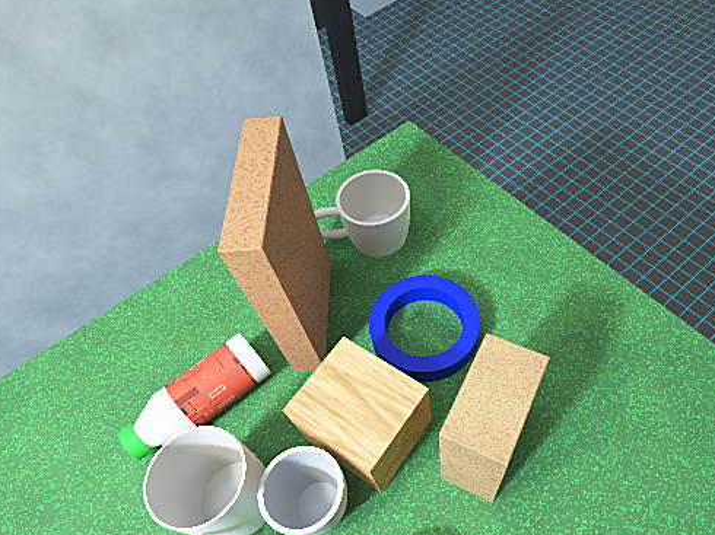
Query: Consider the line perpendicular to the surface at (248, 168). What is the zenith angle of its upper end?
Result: 0°.
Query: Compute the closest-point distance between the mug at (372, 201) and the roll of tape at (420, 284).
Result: 47mm.
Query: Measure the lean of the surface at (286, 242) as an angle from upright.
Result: 0°.
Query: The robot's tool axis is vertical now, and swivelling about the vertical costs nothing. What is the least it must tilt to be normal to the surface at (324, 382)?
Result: 0°.
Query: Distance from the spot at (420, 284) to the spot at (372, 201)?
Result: 127mm.
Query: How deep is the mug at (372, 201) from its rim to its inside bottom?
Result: 59mm.
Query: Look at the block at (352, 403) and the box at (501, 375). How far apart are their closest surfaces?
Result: 29mm.
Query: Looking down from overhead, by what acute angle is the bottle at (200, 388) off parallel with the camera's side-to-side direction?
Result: 38°.
